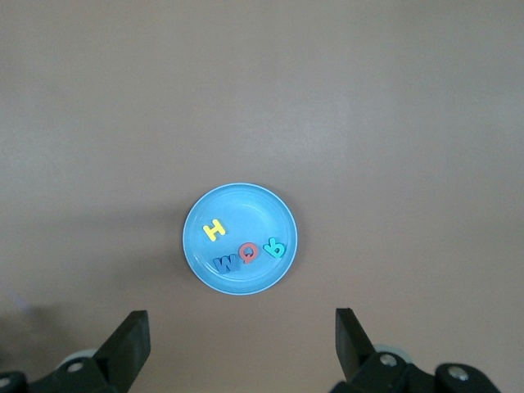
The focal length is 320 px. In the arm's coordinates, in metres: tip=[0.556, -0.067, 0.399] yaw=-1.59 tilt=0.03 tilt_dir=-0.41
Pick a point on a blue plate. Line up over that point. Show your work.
Blue plate: at (246, 214)
Where the gripper would land: (253, 211)
Error right in the picture ≈ -0.013 m
Error up in the picture ≈ -0.006 m
Picture right, in the arm's axes = (cos(yaw), sin(yaw)) = (cos(-1.59), sin(-1.59)) = (-0.019, -1.000)
Picture up, in the arm's axes = (-sin(yaw), cos(yaw)) = (1.000, -0.019)
Move = error right * picture right + error up * picture up = -0.013 * (-0.019, -1.000) + (-0.006) * (1.000, -0.019) = (-0.006, 0.013) m
New position = tip + move = (0.556, -0.067) + (-0.006, 0.013) = (0.550, -0.054) m
Length of the move = sqrt((-0.006)^2 + 0.013^2) = 0.014 m
Lined up before moving (within 0.02 m)? 0.014 < 0.02, so yes
